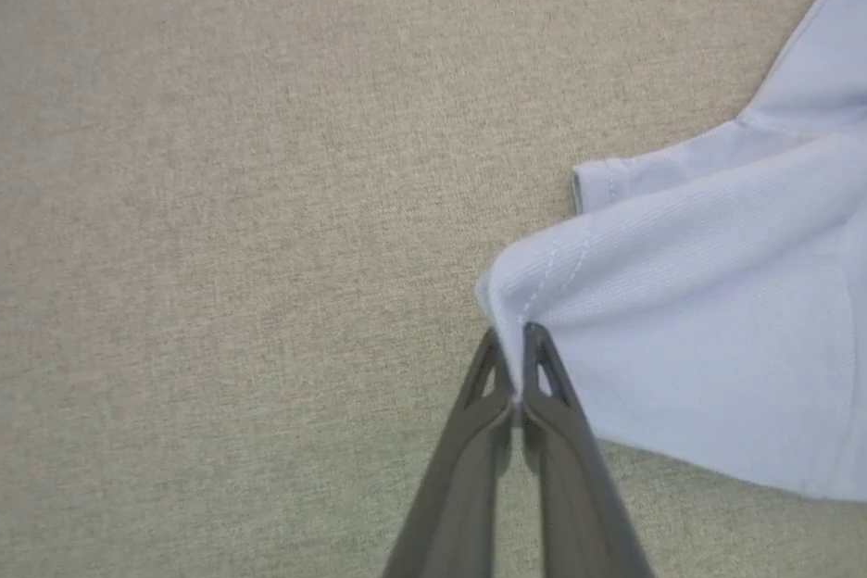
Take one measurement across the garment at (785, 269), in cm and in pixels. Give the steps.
Physical size ~ 17.1 cm
Edge pixels: (785, 46), (785, 488)
Size in pixels = 488 - 46 = 442 px
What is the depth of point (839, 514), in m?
0.15
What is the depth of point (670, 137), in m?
0.17
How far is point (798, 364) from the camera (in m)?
0.15
